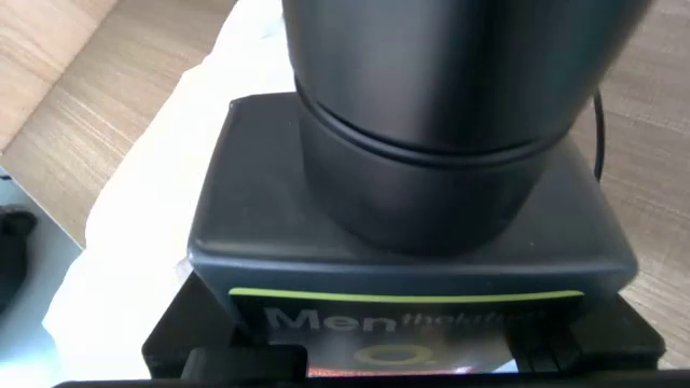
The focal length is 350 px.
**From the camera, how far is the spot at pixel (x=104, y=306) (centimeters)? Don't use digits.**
twenty-nine centimetres

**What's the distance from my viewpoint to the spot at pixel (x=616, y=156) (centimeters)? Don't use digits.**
twenty-eight centimetres

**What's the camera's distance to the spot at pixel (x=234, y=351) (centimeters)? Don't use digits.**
seven centimetres

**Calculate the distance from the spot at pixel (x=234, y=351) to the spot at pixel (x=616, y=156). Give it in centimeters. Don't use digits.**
thirty-three centimetres

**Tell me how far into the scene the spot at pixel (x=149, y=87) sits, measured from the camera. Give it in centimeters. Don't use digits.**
forty-four centimetres

